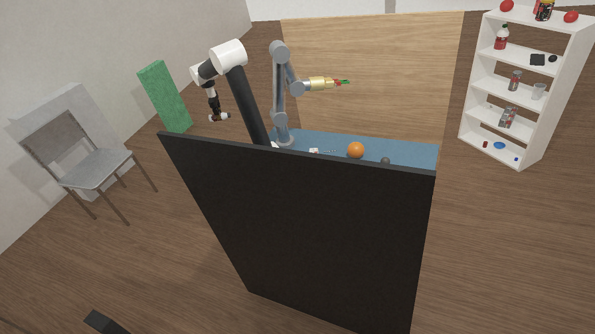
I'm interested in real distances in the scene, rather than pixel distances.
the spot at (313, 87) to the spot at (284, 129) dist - 0.26 m
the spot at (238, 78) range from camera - 1.21 m
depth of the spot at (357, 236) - 1.03 m
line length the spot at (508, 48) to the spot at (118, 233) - 3.17 m
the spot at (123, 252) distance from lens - 2.32 m
